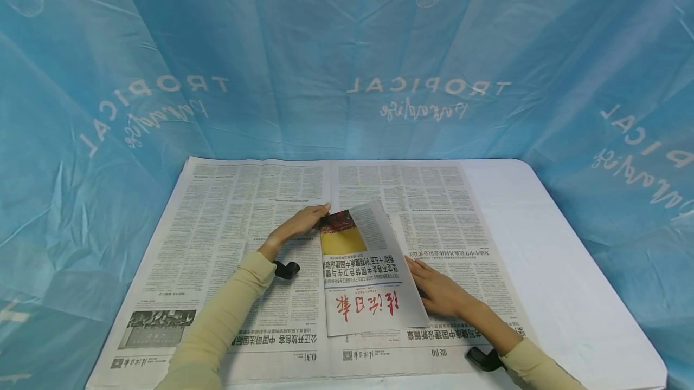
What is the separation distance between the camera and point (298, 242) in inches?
23.20

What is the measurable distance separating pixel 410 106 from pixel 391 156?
18.1 cm

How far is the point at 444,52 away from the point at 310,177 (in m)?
0.44

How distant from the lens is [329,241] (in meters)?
0.58

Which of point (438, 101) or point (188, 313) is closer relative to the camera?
point (188, 313)

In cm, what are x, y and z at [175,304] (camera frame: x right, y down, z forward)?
(-32.6, 23.6, 49.1)

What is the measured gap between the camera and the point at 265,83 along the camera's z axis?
1.765 ft

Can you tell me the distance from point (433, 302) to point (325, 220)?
0.29m

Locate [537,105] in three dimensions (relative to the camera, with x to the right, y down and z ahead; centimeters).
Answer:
(47.8, -24.5, 63.7)

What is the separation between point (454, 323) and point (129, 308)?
615 millimetres

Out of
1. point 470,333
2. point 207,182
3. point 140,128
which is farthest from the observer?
point 207,182

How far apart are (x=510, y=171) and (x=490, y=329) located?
531 millimetres

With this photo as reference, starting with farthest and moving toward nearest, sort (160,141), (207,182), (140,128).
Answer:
(207,182)
(160,141)
(140,128)

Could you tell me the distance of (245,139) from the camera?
26.22 inches

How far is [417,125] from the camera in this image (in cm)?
68.1

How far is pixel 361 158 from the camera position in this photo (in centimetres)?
75.3

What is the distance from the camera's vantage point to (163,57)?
1.601ft

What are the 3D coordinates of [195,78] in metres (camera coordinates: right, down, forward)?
(-0.306, -0.263, 0.523)

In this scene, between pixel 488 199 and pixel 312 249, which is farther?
pixel 488 199

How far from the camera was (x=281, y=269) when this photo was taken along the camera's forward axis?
482mm

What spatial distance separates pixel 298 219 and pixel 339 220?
3.86 inches

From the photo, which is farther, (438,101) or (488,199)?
(488,199)

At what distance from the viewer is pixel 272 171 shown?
2.291 ft
